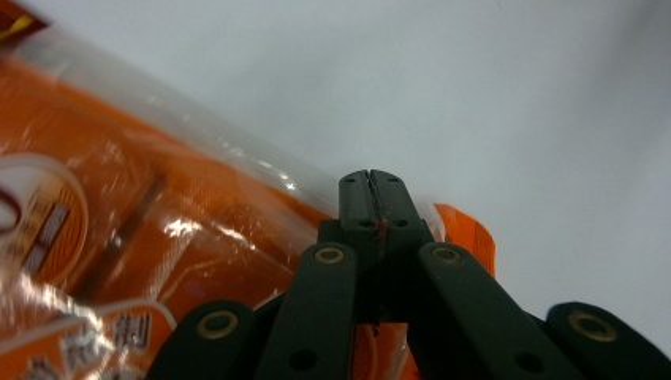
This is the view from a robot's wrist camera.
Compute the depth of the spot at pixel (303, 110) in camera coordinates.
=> approximately 0.132 m
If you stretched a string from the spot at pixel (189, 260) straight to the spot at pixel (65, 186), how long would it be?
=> approximately 0.036 m
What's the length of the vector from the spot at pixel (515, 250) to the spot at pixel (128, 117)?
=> approximately 0.138 m
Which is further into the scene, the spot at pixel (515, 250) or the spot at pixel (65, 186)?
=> the spot at pixel (515, 250)
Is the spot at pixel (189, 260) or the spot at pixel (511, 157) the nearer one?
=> the spot at pixel (189, 260)
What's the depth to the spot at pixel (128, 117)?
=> approximately 0.097 m
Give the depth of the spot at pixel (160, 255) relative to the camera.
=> approximately 0.089 m
